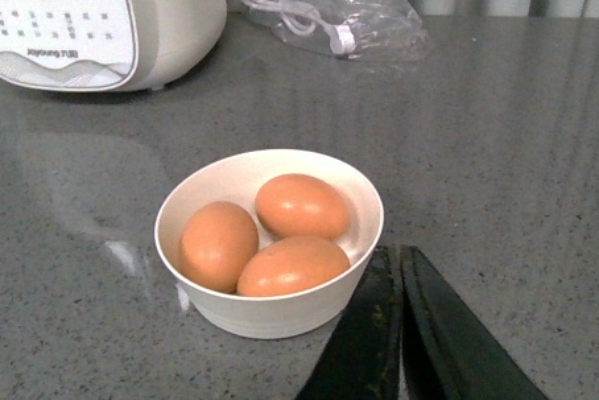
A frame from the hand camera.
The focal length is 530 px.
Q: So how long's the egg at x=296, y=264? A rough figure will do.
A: 2 in
